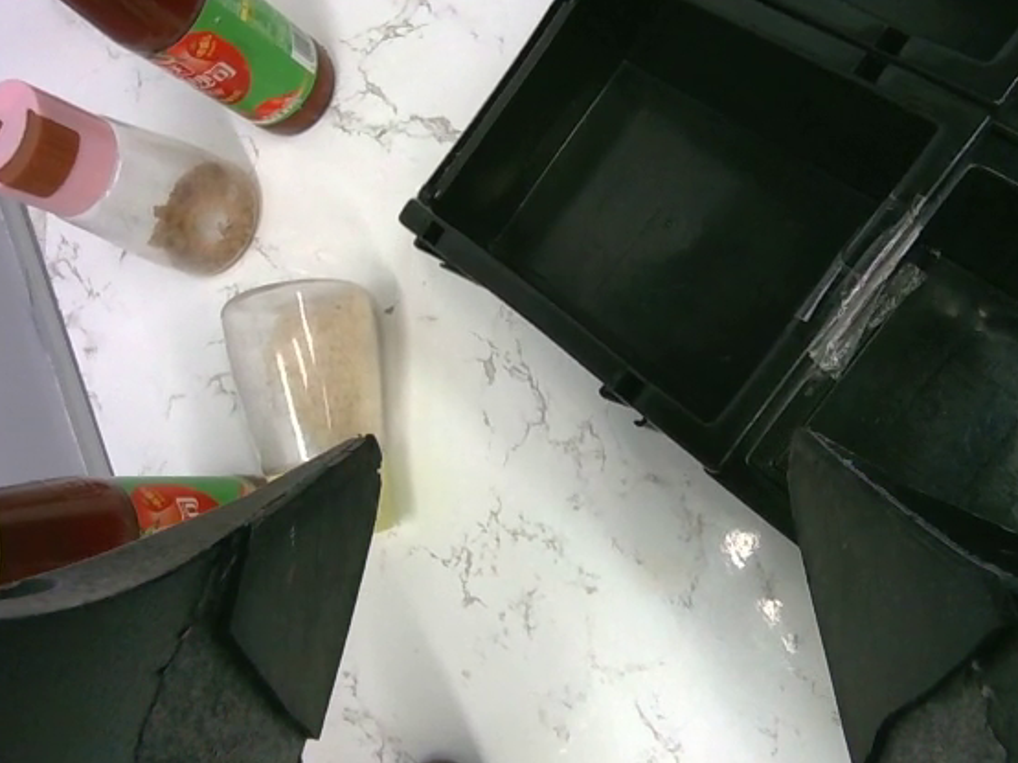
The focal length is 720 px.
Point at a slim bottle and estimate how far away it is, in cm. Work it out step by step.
Pixel: (144, 192)
Edge pixels: (95, 233), (135, 128)
Size in pixels = √((135 − 95)² + (233 − 128)²) = 112 px
True size ≈ 5.0 cm
Distance = focal length × true size ÷ size in pixels = 720 × 5.0 ÷ 112 = 32.1 cm
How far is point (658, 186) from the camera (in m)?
0.30
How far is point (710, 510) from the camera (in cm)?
27.9
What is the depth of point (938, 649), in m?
0.08
